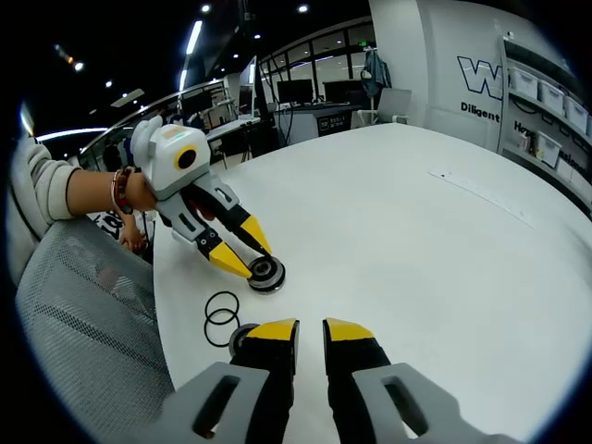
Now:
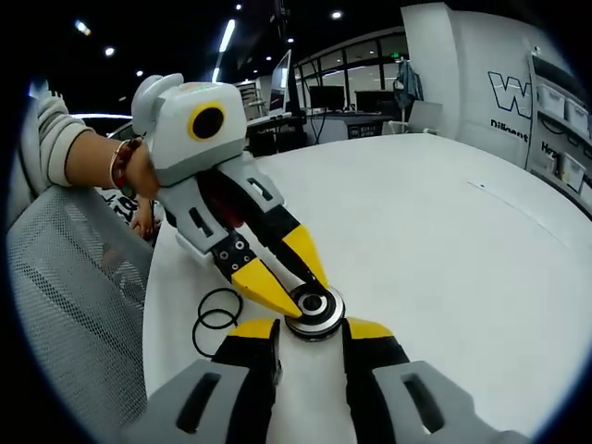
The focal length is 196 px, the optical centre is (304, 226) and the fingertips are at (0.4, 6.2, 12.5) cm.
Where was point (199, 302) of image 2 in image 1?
[205, 304]
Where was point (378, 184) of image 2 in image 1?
[342, 184]
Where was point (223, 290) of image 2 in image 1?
[222, 292]
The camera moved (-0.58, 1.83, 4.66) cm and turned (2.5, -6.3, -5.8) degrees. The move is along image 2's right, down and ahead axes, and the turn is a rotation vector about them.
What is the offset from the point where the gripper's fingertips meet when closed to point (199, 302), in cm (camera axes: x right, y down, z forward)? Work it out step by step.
Same point in image 1: (205, 304)
Lens distortion: too large to triangulate
Depth ≈ 15.6 cm
Right of the camera ≈ -10.0 cm
Down from the camera ≈ 7.2 cm
From the fingertips = (right, down, depth) - fingertips = (-10.0, 7.2, 15.6) - (0.4, 6.2, 12.5) = (-10.4, 1.0, 3.1) cm
Is that point where the fingertips would close? no
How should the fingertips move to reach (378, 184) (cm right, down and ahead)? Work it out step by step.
Same point in image 1: (342, 184)
Lens distortion: too large to triangulate
Depth ≈ 31.7 cm
Right of the camera ≈ 12.8 cm
Down from the camera ≈ -7.3 cm
From the fingertips = (right, down, depth) - fingertips = (12.8, -7.3, 31.7) - (0.4, 6.2, 12.5) = (12.4, -13.5, 19.2) cm
Is that point where the fingertips would close? no
